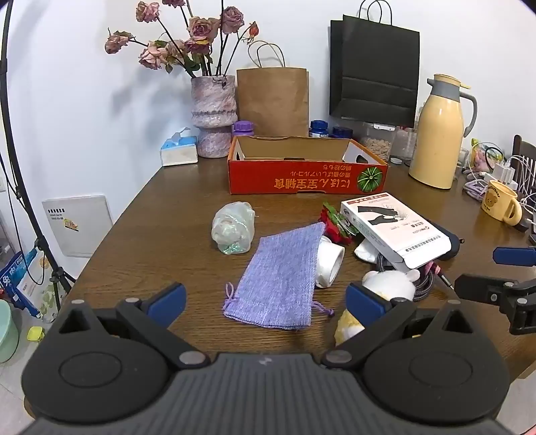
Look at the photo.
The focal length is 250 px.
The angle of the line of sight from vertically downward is 59°.
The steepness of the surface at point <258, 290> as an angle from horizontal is 4°.
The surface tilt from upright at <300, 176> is 3°.
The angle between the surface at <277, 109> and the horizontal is 86°.
